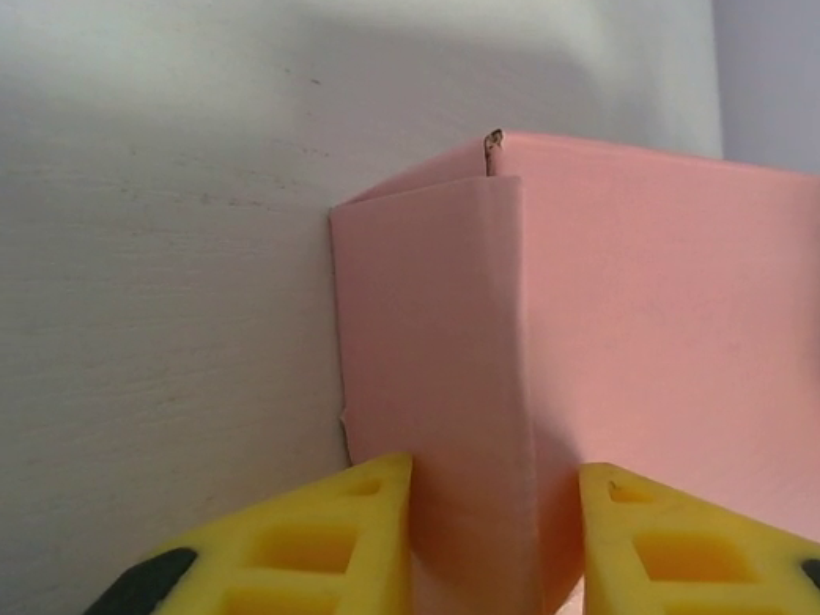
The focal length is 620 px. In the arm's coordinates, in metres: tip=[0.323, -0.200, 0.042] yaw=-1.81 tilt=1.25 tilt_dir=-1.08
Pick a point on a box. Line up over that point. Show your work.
Box: pixel (672, 310)
Going straight down, the gripper lands at: (358, 482)
Offset right in the picture ≈ 0.025 m
Offset up in the picture ≈ 0.030 m
Picture right, in the arm's axes = (cos(yaw), sin(yaw)) = (cos(-1.81), sin(-1.81)) = (-0.237, -0.972)
Picture up, in the arm's axes = (-sin(yaw), cos(yaw)) = (0.972, -0.237)
Move = offset right × picture right + offset up × picture up = 0.025 × (-0.237, -0.972) + 0.030 × (0.972, -0.237) = (0.023, -0.031) m
New position = tip + move = (0.323, -0.200) + (0.023, -0.031) = (0.346, -0.231) m
Length of the move = √(0.023² + (-0.031)²) = 0.039 m
Already lined up (within 0.02 m)? 0.039 ≥ 0.02, so no
